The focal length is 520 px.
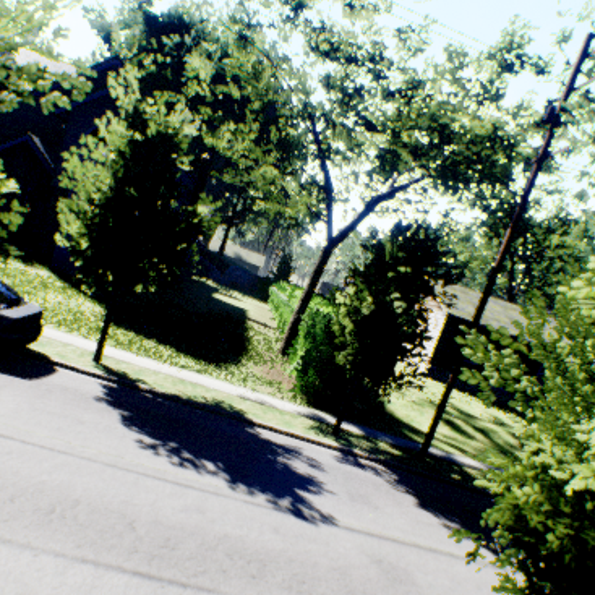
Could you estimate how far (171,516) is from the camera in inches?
290

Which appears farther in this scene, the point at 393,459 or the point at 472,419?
the point at 472,419

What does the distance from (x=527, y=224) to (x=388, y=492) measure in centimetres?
5601

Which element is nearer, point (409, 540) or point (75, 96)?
point (75, 96)

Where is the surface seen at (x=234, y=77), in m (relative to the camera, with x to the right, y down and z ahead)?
(-7.77, -25.73, 65.98)

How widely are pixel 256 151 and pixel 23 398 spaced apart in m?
14.1

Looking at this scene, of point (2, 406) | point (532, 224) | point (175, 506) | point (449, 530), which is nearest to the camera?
point (175, 506)

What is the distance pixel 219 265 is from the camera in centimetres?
6476

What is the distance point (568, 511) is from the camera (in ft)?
11.6

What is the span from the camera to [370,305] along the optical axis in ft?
44.4

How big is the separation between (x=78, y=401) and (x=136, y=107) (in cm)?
754

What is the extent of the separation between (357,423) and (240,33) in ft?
197

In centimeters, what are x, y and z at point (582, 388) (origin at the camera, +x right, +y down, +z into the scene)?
(208, 69, 384)

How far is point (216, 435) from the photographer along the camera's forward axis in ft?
38.1

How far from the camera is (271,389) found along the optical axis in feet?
59.9

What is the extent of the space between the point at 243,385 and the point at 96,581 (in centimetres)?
1199

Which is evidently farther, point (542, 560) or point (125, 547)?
point (125, 547)

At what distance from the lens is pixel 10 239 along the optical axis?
91.3 feet

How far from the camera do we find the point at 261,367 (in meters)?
20.5

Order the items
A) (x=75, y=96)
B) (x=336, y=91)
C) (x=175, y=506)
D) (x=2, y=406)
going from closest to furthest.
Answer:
(x=75, y=96) → (x=175, y=506) → (x=2, y=406) → (x=336, y=91)

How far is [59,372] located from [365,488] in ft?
26.0

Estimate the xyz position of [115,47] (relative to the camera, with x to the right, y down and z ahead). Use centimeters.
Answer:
(-2294, -3061, 6893)

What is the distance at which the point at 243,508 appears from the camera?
27.6ft
